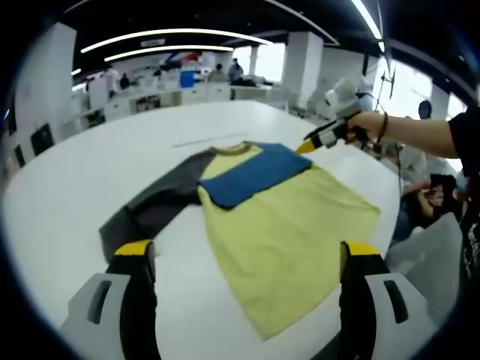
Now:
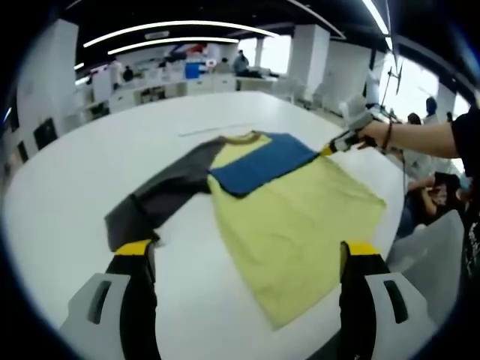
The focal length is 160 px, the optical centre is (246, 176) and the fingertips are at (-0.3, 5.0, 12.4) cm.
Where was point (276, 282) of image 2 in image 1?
[266, 293]
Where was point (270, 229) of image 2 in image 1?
[259, 241]
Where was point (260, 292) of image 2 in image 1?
[250, 303]
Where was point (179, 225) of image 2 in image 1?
[171, 237]
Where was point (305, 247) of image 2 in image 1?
[296, 258]
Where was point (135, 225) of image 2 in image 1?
[129, 236]
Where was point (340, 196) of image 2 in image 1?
[333, 206]
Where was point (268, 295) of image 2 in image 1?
[258, 306]
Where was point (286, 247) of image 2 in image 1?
[276, 259]
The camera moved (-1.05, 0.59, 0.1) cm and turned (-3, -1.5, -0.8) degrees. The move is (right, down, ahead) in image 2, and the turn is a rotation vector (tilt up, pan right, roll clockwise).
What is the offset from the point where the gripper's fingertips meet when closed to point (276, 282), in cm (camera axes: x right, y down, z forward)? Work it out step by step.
Match in image 1: (266, 293)
Lens distortion: too large to triangulate
Depth: about 16.6 cm
Right of the camera: about 3.8 cm
Down from the camera: about 13.4 cm
From the fingertips = (right, down, depth) - fingertips = (3.8, 13.4, 16.6) - (-0.3, 5.0, 12.4) = (4.1, 8.4, 4.2) cm
Between the fingers? no
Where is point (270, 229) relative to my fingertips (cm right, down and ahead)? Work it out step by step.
Match in image 1: (259, 241)
Lens distortion: small
Without the rotation = (259, 241) rotated by (3, 1.5, 0.8) degrees = (262, 232)
Parallax in x = 262 - 270 = -8 px, too small to triangulate
Depth: about 22.9 cm
Right of the camera: about 3.6 cm
Down from the camera: about 8.1 cm
From the fingertips = (right, down, depth) - fingertips = (3.6, 8.1, 22.9) - (-0.3, 5.0, 12.4) = (3.9, 3.1, 10.5) cm
Between the fingers? no
